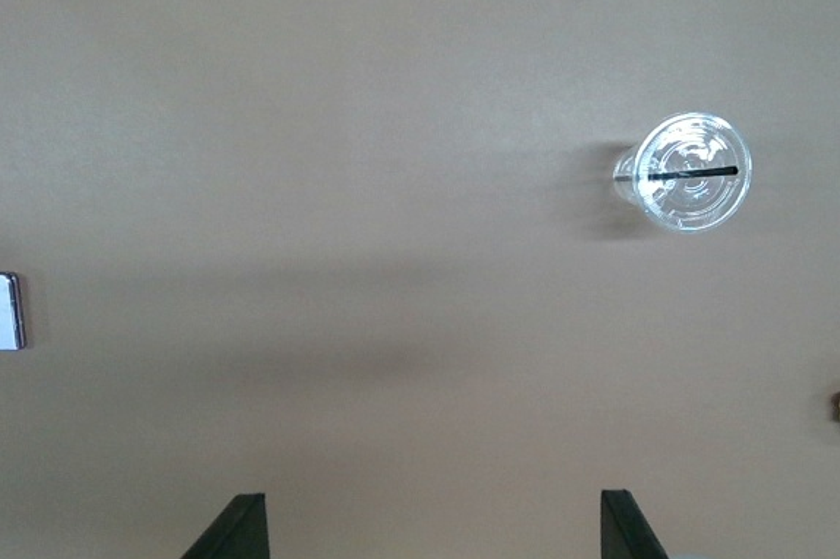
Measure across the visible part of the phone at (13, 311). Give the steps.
Real size ≈ 8.5 cm
Endpoints: (13, 274), (13, 350)
Apparent size = 350 − 274 = 76 px
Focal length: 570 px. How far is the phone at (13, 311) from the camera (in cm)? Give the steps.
Depth = focal length × real size / apparent size = 570 × 8.5 / 76 = 63.8 cm
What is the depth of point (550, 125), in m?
0.593
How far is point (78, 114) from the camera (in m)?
0.593
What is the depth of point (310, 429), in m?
0.664
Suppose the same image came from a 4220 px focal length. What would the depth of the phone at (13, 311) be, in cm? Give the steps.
Depth = focal length × real size / apparent size = 4220 × 8.5 / 76 = 472.0 cm
